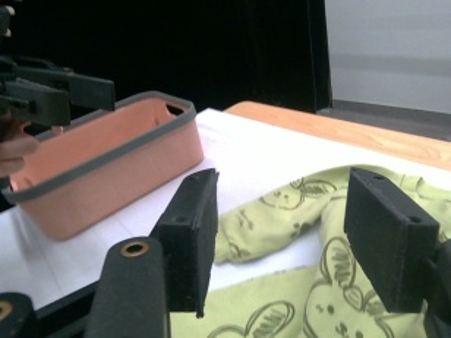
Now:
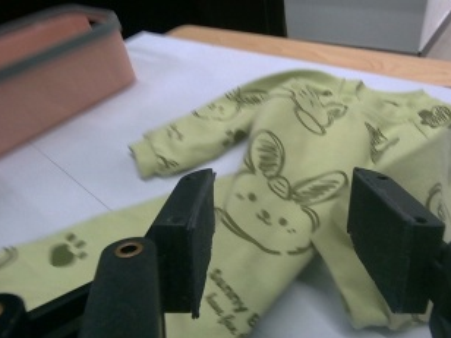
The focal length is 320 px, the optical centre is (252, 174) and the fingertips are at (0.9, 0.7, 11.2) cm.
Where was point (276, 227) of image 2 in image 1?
out of view
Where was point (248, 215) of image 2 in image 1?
[328, 329]
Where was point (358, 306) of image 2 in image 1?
out of view
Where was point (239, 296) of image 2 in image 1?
out of view
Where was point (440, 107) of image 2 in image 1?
out of view
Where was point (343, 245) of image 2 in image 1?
out of view
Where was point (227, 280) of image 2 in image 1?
out of view
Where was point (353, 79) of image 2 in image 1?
[413, 176]
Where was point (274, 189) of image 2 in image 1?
[349, 300]
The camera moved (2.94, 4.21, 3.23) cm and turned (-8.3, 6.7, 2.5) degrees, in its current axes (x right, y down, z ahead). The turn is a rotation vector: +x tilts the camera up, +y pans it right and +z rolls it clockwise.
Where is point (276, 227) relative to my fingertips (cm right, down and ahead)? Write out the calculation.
In image 1: out of view, so can't triangulate
Estimated depth ≈ 18.6 cm
Right of the camera = (x − centre x) × depth ÷ focal length = (276 − 252) × 18.6 ÷ 320 = 1.4 cm
Down from the camera = (y − centre y) × depth ÷ focal length = (227 − 174) × 18.6 ÷ 320 = 3.1 cm
Offset = (right, down, depth) − fingertips = (1.4, 3.1, 18.6) − (0.9, 0.7, 11.2) = (0.5, 2.4, 7.4) cm
Between the fingers? no
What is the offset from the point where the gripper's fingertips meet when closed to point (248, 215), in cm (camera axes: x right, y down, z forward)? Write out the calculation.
In image 1: (328, 329)
Lens distortion: small
Without the rotation = (328, 329) rotated by (8.3, -6.7, -2.5) degrees = (291, 270)
Parallax in y = 270 − 215 = 55 px
Pixels from centre = 270 − 174 = 96 px
Depth = (focal length × move down − pixels from centre × move ahead) ÷ parallax = (320 × 4.21 − 96 × 3.23) ÷ 55 = (1347.2 − 310.08) ÷ 55 = 1037.12 ÷ 55 = 18.9 cm
Right of the camera = (x − centre x) × depth ÷ focal length = (248 − 252) × 18.9 ÷ 320 = -0.2 cm
Down from the camera = (y − centre y) × depth ÷ focal length = (215 − 174) × 18.9 ÷ 320 = 2.4 cm
Offset = (right, down, depth) − fingertips = (-0.2, 2.4, 18.9) − (0.9, 0.7, 11.2) = (-1.1, 1.7, 7.7) cm
Between the fingers? no
